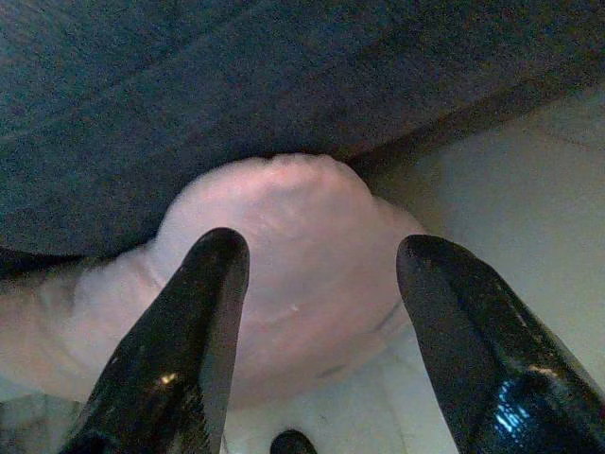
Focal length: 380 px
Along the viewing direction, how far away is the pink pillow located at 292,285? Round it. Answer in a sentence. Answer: From the viewpoint of this photo, the pink pillow located at 292,285 is 0.24 m away.
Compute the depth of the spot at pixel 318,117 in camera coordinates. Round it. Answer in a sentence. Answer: The distance from the camera to the spot at pixel 318,117 is 0.20 m.
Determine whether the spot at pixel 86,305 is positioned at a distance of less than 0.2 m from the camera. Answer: Nope
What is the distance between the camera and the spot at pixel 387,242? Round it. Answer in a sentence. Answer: The spot at pixel 387,242 appears at a camera distance of 0.26 m.
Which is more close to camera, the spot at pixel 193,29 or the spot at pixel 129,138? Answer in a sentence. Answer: Looking at the spot at pixel 193,29 and the spot at pixel 129,138, what sits nearer the lens is the spot at pixel 193,29.
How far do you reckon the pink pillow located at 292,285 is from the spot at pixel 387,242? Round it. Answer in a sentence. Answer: The actual distance between the pink pillow located at 292,285 and the spot at pixel 387,242 is close to 0.07 m.
